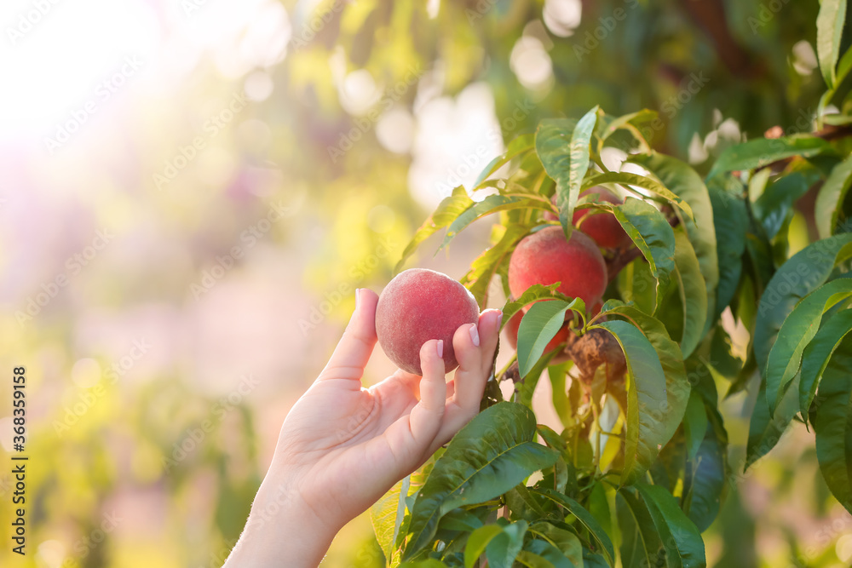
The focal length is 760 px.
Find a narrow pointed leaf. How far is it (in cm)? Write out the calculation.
Pixel: (641, 399)
Edge pixels: (634, 326), (641, 478)
Span in pixels = √((641 − 634)² + (478 − 326)²) = 152 px
Real span ≈ 8.6 cm
Distance = focal length × real span ÷ span in pixels = 760 × 8.6 ÷ 152 = 43.0 cm
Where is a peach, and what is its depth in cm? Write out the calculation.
Pixel: (422, 316)
Edge pixels: (384, 352), (457, 282)
Span in pixels = √((457 − 384)² + (352 − 282)²) = 101 px
Real span ≈ 6.6 cm
Distance = focal length × real span ÷ span in pixels = 760 × 6.6 ÷ 101 = 49.7 cm
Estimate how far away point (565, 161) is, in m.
0.464
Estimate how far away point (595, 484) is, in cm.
49.1
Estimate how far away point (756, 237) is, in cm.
58.6
